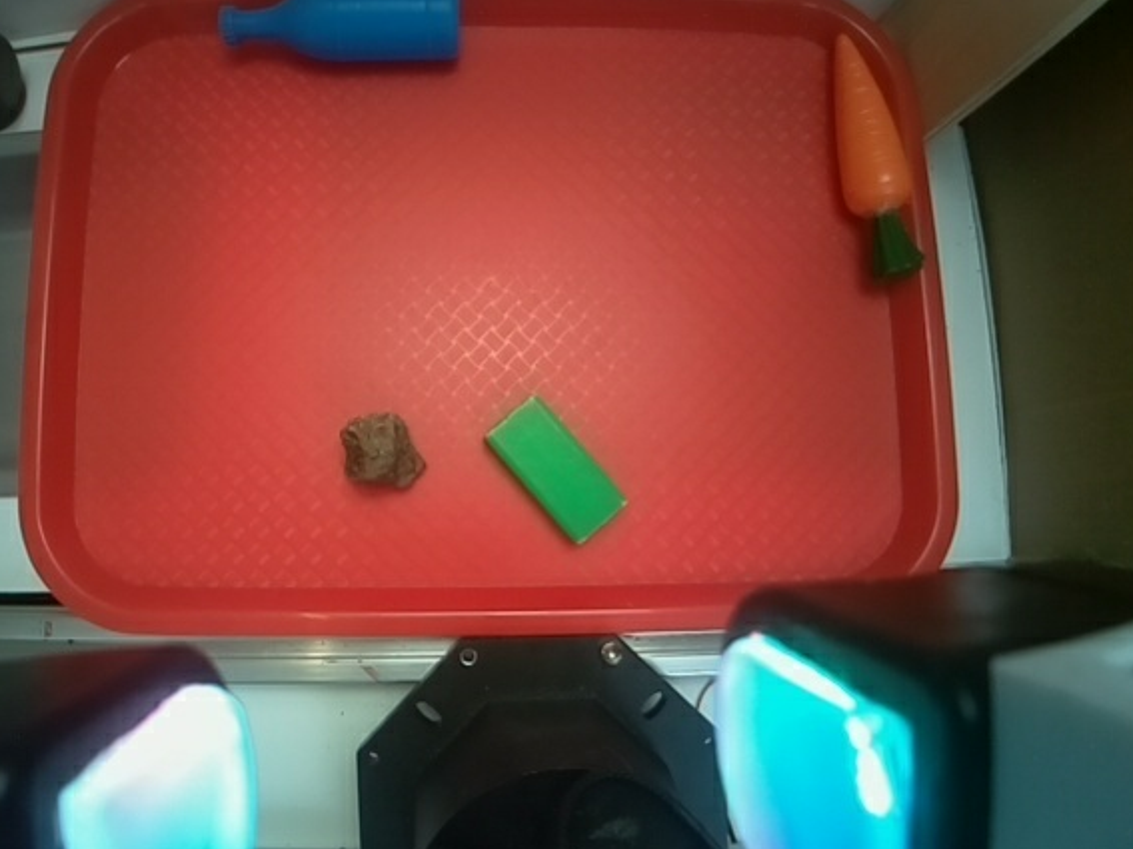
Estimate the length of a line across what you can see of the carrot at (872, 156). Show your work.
Physical size ≈ 3.0 cm
Edges: (838, 161), (902, 152)
Apparent size = √((902 − 838)² + (161 − 152)²) = 65 px
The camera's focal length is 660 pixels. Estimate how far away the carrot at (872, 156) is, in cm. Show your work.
Depth = focal length × physical size / apparent size = 660 × 3.0 / 65 = 30.5 cm
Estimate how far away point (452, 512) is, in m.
0.311
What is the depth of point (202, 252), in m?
0.316
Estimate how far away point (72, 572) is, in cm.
29.2
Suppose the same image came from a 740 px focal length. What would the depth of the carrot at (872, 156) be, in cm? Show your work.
Depth = focal length × physical size / apparent size = 740 × 3.0 / 65 = 34.2 cm
